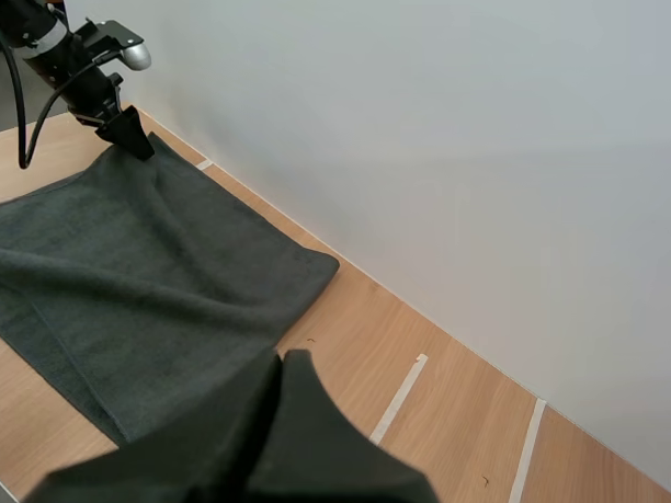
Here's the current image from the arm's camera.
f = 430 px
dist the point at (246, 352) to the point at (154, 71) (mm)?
470 millimeters or so.
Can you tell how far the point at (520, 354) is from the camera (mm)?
It's about 551 millimeters away.
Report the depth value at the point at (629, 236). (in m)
That's 0.402 meters.
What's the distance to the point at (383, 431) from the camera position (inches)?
Close to 18.9 inches.
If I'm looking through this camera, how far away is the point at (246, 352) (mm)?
Somewhere near 489 millimeters.
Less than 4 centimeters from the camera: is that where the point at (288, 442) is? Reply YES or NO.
NO.
